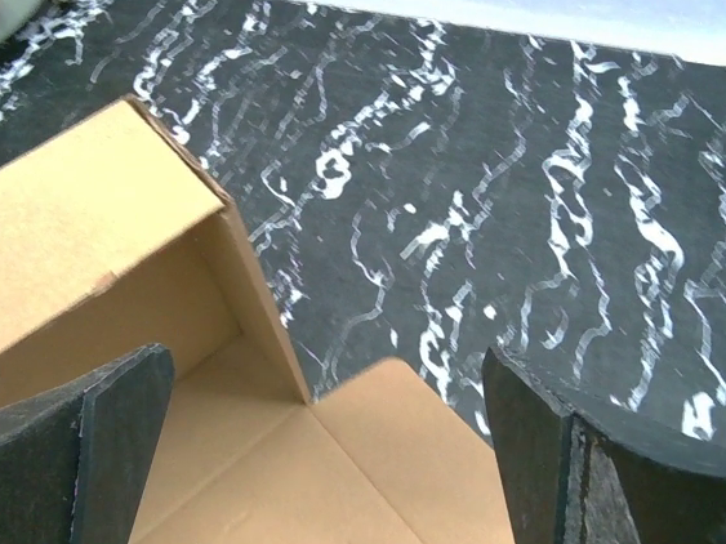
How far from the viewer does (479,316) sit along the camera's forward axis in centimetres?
33.3

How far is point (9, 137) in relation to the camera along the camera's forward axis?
17.19 inches

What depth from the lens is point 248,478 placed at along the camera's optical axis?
0.291 meters

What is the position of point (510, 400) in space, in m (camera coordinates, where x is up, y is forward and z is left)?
(-0.029, 0.125, -0.033)

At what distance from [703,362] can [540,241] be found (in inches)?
4.48

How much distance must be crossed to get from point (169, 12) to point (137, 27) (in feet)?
0.107

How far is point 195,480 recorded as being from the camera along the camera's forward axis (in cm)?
29.1

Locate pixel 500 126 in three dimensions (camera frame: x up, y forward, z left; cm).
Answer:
(10.5, 41.2, -10.0)

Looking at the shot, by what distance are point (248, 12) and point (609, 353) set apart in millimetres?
411

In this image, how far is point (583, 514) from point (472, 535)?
20.6cm

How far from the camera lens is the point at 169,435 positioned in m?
0.305

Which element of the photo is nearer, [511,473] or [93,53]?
[511,473]

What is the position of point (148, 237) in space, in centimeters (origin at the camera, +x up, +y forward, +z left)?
(0.9, 15.1, 5.8)

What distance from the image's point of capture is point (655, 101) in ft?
1.362

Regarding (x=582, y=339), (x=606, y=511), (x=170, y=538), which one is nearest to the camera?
(x=606, y=511)

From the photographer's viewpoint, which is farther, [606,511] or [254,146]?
[254,146]

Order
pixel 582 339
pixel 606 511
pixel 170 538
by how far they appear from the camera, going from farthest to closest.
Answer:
pixel 582 339, pixel 170 538, pixel 606 511

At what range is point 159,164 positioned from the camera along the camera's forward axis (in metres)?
0.165

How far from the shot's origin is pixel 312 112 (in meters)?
0.430

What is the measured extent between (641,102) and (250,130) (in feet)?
0.952

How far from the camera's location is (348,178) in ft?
1.292

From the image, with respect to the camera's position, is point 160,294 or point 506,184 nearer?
point 160,294

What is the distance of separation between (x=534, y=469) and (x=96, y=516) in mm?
84
